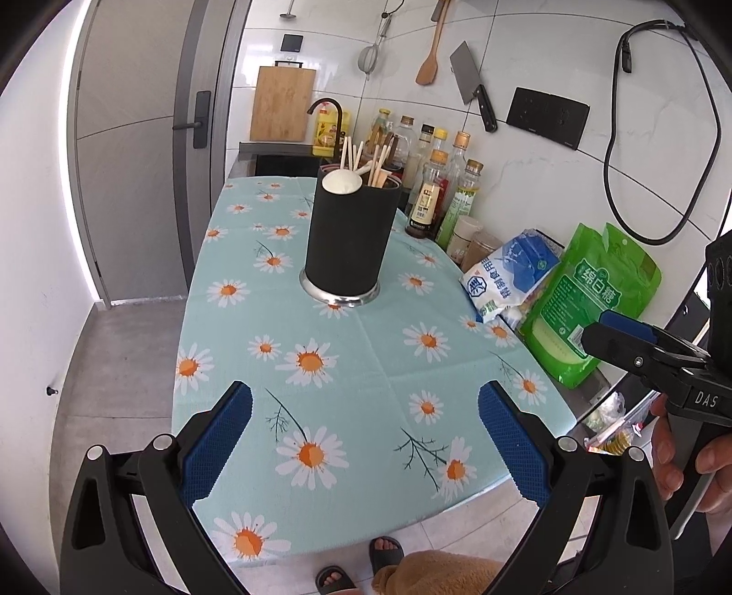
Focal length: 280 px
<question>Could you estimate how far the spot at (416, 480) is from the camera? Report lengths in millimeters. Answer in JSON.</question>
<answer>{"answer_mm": 215}</answer>
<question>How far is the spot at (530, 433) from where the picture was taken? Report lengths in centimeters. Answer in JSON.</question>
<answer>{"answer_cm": 7.2}</answer>
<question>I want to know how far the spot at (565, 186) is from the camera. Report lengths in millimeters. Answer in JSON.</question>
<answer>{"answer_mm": 351}</answer>
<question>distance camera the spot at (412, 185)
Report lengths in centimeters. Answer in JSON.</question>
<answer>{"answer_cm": 67.4}</answer>
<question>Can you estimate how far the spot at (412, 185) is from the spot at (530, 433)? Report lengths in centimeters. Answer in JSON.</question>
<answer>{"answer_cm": 70.0}</answer>
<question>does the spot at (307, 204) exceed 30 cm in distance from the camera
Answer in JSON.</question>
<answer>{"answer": true}</answer>
